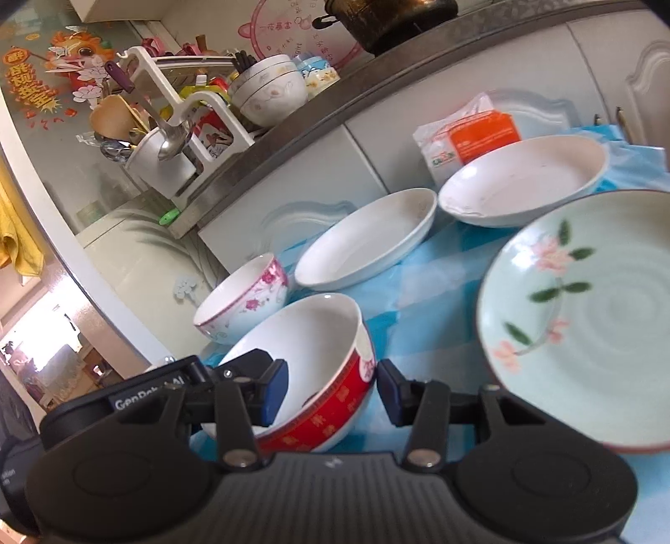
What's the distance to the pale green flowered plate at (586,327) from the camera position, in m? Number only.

0.119

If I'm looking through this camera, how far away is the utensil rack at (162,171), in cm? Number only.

48.3

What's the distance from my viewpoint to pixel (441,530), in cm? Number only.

3.6

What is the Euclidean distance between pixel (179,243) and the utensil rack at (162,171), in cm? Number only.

20.9

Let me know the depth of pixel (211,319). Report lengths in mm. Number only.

294

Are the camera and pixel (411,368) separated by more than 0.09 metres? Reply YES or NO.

YES

